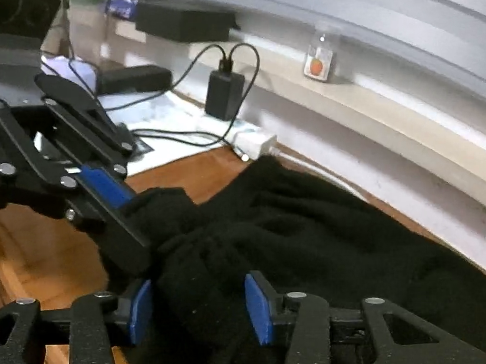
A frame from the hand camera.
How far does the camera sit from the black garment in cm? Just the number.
33.3
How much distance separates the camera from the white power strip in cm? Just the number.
46.3
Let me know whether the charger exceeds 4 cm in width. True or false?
True.
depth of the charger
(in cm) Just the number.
47.9
